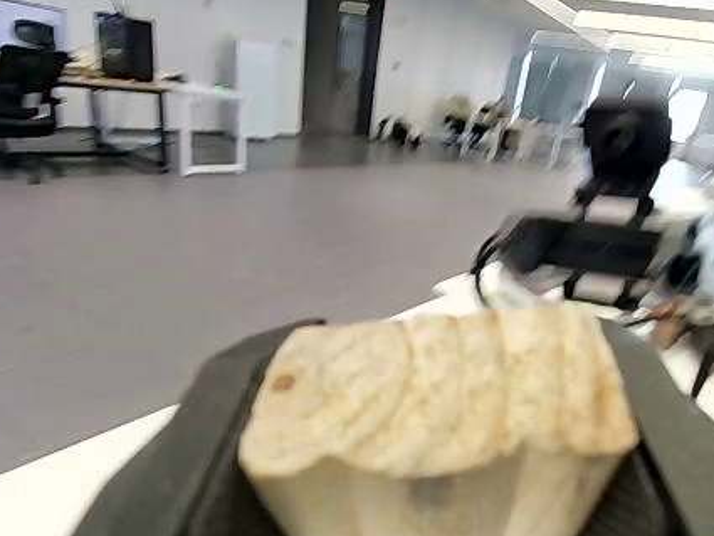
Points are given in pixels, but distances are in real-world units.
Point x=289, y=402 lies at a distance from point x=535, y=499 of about 3.4 centimeters.
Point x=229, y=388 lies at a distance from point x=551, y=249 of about 26.2 centimeters.
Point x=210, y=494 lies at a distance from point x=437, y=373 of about 3.1 centimeters.
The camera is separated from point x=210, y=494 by 5.8 centimeters.
